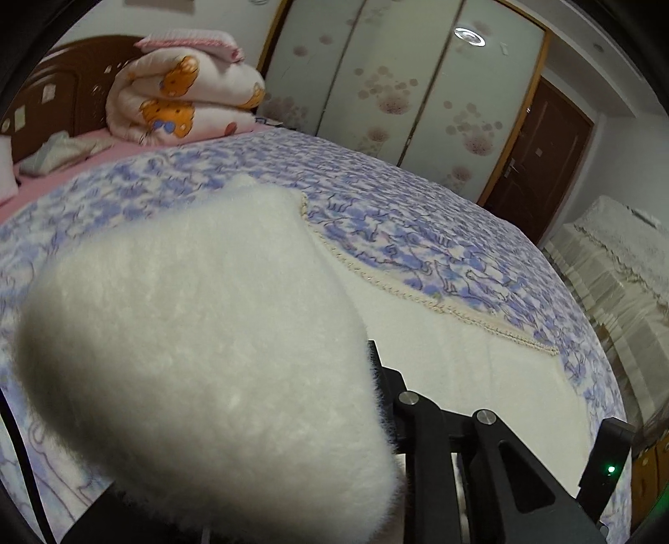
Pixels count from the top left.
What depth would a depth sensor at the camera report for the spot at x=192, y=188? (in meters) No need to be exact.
approximately 0.43 m
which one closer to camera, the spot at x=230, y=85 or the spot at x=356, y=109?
the spot at x=230, y=85
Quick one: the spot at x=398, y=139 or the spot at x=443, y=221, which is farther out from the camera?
the spot at x=398, y=139
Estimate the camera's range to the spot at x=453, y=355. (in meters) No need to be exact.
approximately 0.28 m
